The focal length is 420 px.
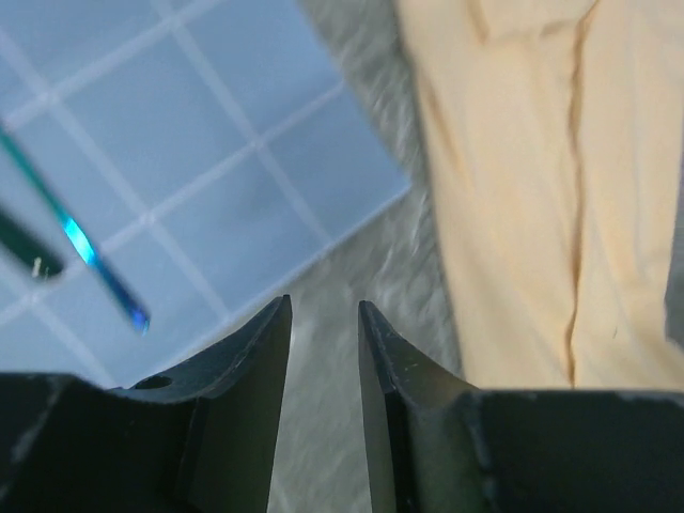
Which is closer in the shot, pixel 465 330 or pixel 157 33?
pixel 157 33

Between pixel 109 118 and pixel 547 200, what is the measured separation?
31.6 cm

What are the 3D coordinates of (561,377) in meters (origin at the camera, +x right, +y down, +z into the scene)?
(0.196, 0.105, 0.368)

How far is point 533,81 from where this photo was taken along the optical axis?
30.7cm

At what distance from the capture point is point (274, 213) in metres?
0.274

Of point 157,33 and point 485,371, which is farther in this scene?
point 485,371

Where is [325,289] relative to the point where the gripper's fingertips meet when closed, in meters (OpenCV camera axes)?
(-0.005, 0.003, 0.146)

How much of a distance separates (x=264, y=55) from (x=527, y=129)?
0.198 metres

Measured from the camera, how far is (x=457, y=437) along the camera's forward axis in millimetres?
33

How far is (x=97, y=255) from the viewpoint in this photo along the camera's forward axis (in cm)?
25.1

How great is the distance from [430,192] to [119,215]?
20.7cm

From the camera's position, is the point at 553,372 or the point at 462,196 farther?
the point at 553,372

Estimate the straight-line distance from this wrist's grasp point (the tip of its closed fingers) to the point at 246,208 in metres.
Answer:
0.141

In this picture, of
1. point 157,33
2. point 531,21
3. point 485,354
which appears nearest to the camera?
point 157,33

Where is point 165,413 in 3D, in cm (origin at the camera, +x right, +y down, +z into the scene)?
(-1.9, 1.7, 4.5)

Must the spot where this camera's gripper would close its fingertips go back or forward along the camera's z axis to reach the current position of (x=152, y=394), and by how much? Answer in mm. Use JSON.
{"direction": "back", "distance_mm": 85}

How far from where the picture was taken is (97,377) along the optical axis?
260 mm

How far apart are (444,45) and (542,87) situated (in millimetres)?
90

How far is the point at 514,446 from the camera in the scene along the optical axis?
0.031m

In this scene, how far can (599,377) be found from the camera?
381mm

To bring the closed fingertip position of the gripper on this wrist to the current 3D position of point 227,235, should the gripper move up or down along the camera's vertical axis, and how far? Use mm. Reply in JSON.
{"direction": "up", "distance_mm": 33}

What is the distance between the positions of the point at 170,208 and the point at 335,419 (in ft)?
0.621

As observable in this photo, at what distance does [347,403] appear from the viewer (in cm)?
31.2

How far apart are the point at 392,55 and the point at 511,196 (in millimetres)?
138

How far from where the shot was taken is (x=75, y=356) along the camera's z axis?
255 millimetres

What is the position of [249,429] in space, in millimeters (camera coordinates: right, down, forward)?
(-18, 34, 84)

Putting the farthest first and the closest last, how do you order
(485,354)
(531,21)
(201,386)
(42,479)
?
(485,354) > (531,21) > (201,386) > (42,479)
